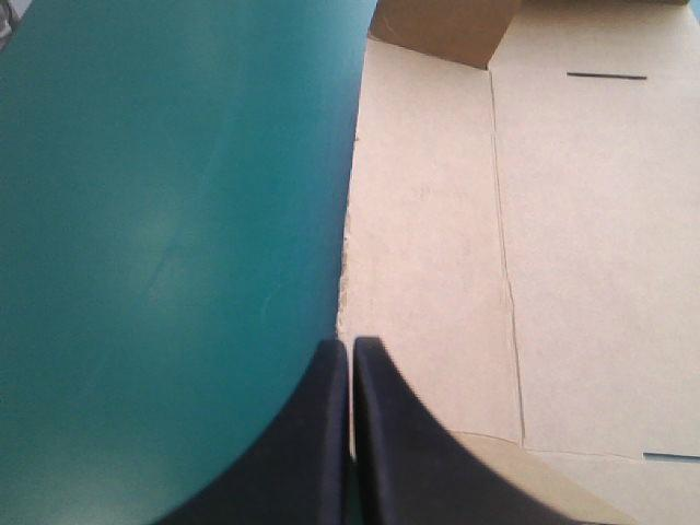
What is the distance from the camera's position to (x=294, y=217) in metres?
0.338

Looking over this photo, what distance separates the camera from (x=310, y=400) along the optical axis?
89 millimetres

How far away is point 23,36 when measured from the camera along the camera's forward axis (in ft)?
1.446

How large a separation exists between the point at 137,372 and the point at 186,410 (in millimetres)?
35

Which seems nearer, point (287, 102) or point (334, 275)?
point (334, 275)

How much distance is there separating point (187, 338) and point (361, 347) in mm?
206

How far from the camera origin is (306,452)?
74mm

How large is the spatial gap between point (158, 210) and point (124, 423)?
0.429 ft

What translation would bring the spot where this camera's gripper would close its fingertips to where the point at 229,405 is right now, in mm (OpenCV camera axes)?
(-61, 55, 155)

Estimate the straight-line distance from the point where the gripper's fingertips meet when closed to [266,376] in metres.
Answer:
0.174

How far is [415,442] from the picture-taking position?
7.7cm

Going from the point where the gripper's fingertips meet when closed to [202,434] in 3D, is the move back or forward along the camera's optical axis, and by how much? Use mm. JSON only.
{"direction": "forward", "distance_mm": 148}

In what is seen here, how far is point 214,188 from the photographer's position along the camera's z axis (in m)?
0.351

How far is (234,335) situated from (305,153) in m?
0.136

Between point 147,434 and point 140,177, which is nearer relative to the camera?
point 147,434

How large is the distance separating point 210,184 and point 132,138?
2.83 inches

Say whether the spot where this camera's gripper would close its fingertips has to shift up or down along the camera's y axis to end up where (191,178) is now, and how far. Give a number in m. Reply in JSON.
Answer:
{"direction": "up", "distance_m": 0.069}

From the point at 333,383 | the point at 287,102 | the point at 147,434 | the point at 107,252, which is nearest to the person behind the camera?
the point at 333,383

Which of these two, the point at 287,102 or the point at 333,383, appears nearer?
the point at 333,383

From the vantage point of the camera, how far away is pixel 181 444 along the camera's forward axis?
266 millimetres

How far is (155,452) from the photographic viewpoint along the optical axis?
264 mm

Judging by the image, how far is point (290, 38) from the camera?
0.437m

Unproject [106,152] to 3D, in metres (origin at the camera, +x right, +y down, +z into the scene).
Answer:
(-0.162, -0.057, 0.370)

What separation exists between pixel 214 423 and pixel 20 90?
30.0cm

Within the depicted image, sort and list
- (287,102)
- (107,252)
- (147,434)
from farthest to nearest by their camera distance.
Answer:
(287,102)
(107,252)
(147,434)

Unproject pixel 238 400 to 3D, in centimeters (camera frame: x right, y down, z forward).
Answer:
(-5.4, 8.4, 27.7)

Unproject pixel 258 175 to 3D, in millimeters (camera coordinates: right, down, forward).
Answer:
(-58, -40, 358)
